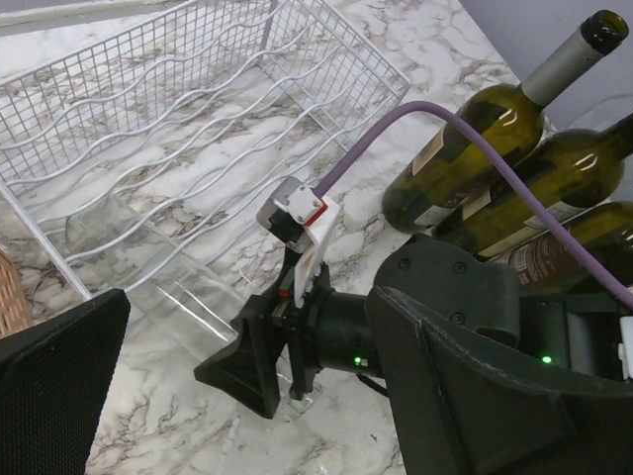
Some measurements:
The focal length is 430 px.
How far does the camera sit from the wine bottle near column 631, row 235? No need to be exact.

345 mm

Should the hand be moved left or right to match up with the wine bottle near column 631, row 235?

right

